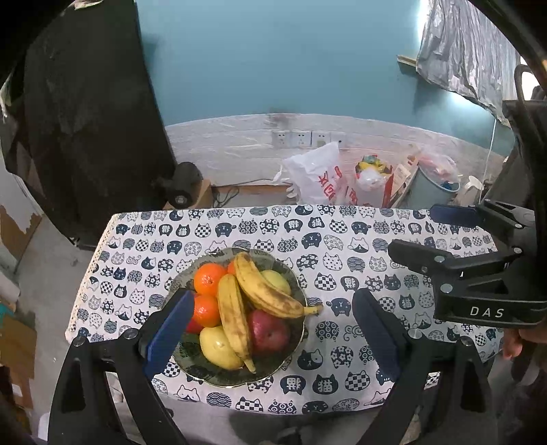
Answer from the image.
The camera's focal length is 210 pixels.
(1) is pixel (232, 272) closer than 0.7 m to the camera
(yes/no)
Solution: Yes
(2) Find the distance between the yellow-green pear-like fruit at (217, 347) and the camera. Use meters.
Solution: Roughly 0.254 m
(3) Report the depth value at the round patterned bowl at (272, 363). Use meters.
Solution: Roughly 0.244 m
